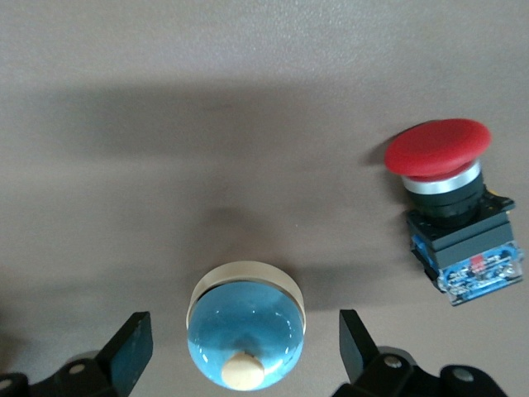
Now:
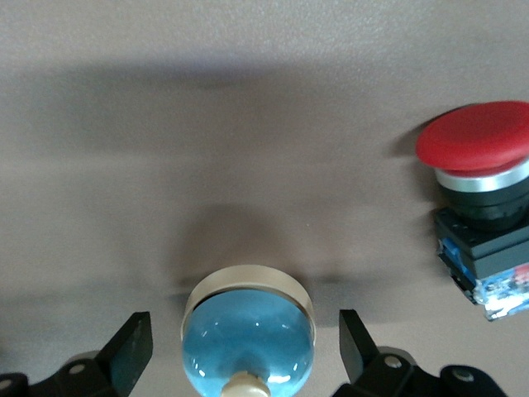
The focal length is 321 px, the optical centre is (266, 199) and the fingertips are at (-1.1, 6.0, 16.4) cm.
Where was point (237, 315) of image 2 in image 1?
[235, 304]
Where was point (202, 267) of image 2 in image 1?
[205, 263]
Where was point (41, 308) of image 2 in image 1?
[62, 301]
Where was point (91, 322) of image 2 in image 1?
[107, 314]
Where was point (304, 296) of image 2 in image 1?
[294, 287]
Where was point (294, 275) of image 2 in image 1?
[286, 270]
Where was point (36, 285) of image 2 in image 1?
[59, 281]
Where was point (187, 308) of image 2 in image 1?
[192, 299]
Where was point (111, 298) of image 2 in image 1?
[124, 292]
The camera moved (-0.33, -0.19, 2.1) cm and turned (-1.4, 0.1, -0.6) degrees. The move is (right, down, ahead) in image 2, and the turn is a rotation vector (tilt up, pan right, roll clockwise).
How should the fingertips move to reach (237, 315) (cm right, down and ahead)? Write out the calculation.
Match in image 1: (235, 304)
Lens distortion: small
Corrected for the turn = (235, 304) rotated by (1.4, -0.1, 0.6) degrees = (234, 295)
Parallax in y = 295 − 315 = -20 px
Pixels from centre = 295 − 199 = 96 px
Depth = (focal length × move down − pixels from centre × move ahead) / parallax = (321 × (-0.19) − 96 × 2.1) / (-20) = (-60.99 − 201.6) / (-20) = -262.59 / (-20) = 13.1 cm
Right of the camera = (x − centre x) × depth / focal length = (237 − 266) × 13.1 / 321 = -1.2 cm
Down from the camera = (y − centre y) × depth / focal length = (315 − 199) × 13.1 / 321 = 4.7 cm
From the fingertips = (right, down, depth) − fingertips = (-1.2, 4.7, 13.1) − (-1.1, 6.0, 16.4) = (-0.1, -1.3, -3.3) cm
Would closing now pinch that exact spot? maybe
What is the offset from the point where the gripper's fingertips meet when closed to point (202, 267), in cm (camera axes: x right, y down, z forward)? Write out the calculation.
Match in image 1: (205, 263)
Lens distortion: small
Corrected for the turn = (205, 263) rotated by (1.4, -0.1, 0.6) degrees = (204, 254)
Parallax in y = 254 − 267 = -13 px
Pixels from centre = 254 − 199 = 55 px
Depth = (focal length × move down − pixels from centre × move ahead) / parallax = (321 × (-0.19) − 55 × 2.1) / (-13) = (-60.99 − 115.5) / (-13) = -176.49 / (-13) = 13.6 cm
Right of the camera = (x − centre x) × depth / focal length = (202 − 266) × 13.6 / 321 = -2.7 cm
Down from the camera = (y − centre y) × depth / focal length = (267 − 199) × 13.6 / 321 = 2.9 cm
From the fingertips = (right, down, depth) − fingertips = (-2.7, 2.9, 13.6) − (-1.1, 6.0, 16.4) = (-1.6, -3.1, -2.8) cm
Would closing now pinch that exact spot? no
